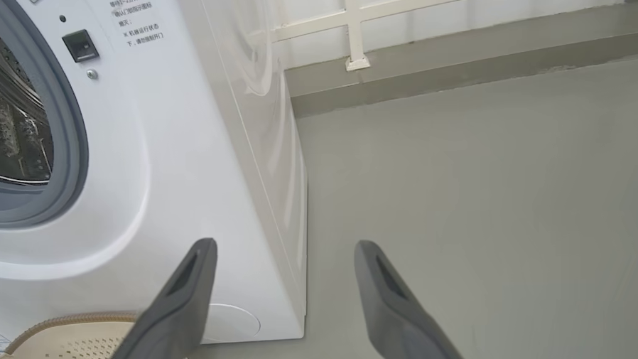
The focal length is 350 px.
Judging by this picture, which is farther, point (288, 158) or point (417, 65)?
point (417, 65)

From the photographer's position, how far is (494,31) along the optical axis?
3.774ft

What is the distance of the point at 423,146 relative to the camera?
862 mm

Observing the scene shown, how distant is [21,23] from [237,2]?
0.689 ft

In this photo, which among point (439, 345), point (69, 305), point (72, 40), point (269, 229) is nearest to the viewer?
point (439, 345)

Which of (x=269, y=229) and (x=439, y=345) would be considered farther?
(x=269, y=229)

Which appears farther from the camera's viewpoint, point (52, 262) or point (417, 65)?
point (417, 65)

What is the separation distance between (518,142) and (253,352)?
688mm

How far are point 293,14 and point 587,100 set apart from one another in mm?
771

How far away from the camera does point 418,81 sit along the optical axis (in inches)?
41.13

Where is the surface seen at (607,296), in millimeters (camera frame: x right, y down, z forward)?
(380, 155, 494)

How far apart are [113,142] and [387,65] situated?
3.057ft

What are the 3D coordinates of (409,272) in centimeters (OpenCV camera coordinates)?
(14.4, 15.0, 57.9)

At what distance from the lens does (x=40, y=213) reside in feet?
1.175

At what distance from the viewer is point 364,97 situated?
41.63 inches

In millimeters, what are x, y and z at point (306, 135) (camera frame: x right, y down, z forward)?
(-36, -123, 1010)

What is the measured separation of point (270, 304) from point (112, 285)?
203 mm

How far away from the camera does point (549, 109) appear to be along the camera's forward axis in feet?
2.896

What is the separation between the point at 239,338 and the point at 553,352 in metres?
0.402

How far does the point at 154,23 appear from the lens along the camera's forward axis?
0.234m

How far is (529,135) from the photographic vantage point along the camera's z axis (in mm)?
820

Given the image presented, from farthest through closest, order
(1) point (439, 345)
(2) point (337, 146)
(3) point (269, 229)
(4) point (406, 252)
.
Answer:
(2) point (337, 146), (4) point (406, 252), (3) point (269, 229), (1) point (439, 345)

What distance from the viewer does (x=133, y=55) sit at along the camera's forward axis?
0.805 feet
